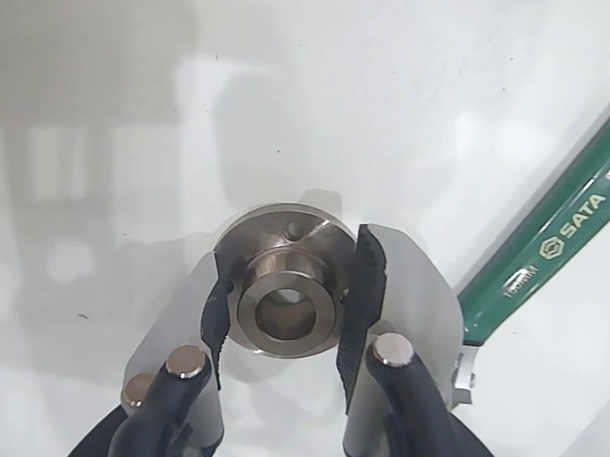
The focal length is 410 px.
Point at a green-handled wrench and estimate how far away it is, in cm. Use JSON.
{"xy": [599, 195], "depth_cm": 11.6}
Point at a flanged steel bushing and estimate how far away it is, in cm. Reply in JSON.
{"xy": [285, 324], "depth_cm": 12.2}
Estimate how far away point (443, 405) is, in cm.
7.4
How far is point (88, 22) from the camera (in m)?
0.110
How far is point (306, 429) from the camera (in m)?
0.169
